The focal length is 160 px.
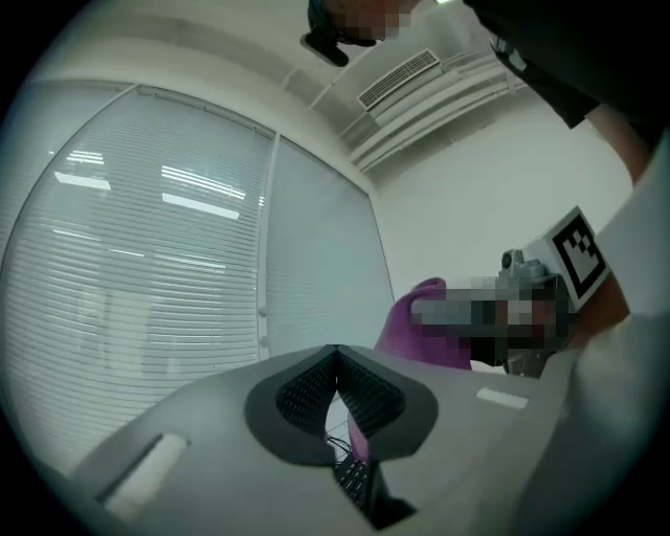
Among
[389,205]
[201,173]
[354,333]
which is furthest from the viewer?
[389,205]

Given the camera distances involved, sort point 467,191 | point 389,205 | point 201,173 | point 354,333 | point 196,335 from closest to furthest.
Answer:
point 196,335 → point 201,173 → point 354,333 → point 467,191 → point 389,205

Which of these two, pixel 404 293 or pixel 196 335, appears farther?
pixel 404 293

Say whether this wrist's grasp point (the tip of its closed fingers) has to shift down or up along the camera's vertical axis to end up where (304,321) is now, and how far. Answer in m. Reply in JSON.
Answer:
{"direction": "down", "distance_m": 0.177}

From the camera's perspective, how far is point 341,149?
1499 millimetres

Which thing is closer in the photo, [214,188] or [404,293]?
[214,188]

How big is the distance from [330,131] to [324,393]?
2.17m

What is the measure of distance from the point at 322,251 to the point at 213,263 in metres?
0.53

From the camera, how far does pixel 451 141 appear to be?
1.16 m

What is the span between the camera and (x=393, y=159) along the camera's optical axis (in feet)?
5.25

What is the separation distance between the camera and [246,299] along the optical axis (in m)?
0.52

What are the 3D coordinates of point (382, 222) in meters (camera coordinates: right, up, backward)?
(0.463, 0.444, -1.471)

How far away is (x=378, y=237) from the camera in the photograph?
4.488ft

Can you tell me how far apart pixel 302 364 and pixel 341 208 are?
3.770 ft

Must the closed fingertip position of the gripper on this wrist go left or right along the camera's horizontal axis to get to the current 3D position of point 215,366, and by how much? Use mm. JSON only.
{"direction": "left", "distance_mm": 380}

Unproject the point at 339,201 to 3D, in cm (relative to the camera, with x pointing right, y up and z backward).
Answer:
(3.4, 49.9, -113.0)

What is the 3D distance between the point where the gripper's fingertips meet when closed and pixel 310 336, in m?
0.59

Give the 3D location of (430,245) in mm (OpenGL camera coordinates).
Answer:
(767, 180, -1148)

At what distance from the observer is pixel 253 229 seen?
2.012ft

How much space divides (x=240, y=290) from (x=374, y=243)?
1.05m

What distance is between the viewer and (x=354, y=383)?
8.2 cm

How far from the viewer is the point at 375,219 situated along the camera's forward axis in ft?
4.74

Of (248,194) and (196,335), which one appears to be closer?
(196,335)

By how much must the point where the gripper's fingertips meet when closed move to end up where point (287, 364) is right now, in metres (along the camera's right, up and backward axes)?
(-0.034, 0.001, 0.035)

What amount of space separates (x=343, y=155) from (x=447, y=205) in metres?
1.14

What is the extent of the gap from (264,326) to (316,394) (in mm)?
517

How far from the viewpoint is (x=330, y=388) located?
3.61 inches
